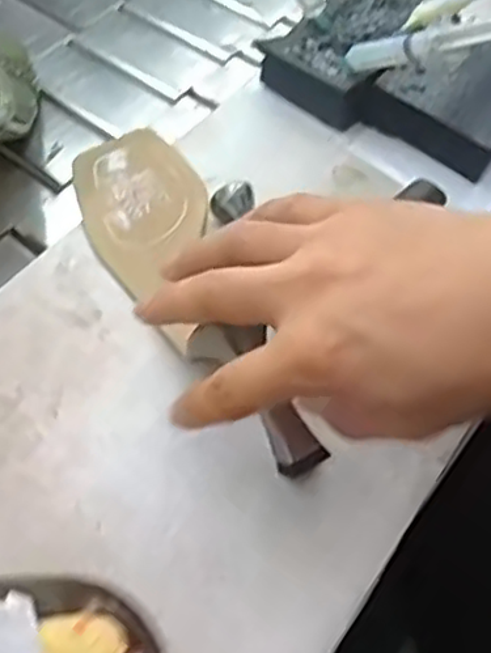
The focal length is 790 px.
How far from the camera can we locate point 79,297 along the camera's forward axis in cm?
44.6

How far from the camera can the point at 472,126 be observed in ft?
1.587

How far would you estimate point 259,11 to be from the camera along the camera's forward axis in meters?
0.683

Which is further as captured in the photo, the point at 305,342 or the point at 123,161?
the point at 123,161

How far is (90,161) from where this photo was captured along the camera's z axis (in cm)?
50.2

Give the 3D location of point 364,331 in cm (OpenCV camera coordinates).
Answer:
(4.2, 0.1, 28.4)

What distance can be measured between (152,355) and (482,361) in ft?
0.641

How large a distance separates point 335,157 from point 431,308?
9.79 inches

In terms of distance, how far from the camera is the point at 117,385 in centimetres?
41.4

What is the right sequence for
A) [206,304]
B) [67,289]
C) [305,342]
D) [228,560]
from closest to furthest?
1. [305,342]
2. [206,304]
3. [228,560]
4. [67,289]

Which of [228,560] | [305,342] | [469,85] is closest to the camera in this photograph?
[305,342]

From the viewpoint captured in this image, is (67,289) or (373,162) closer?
(67,289)

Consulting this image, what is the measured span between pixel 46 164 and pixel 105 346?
0.741 feet

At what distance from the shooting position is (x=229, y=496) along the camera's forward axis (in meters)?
0.385

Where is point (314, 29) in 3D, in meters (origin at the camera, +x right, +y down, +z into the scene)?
(0.049, -0.207, 0.531)

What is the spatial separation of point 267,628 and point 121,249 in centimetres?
22.1

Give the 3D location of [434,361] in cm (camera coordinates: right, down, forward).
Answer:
(6.6, 1.2, 28.1)

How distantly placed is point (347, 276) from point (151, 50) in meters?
0.447

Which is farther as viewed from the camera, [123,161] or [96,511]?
[123,161]

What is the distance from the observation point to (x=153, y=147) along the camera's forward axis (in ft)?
1.657

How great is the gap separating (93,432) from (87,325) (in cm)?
6.4

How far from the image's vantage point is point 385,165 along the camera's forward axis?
1.655ft

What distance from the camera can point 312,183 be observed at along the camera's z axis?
0.497 m
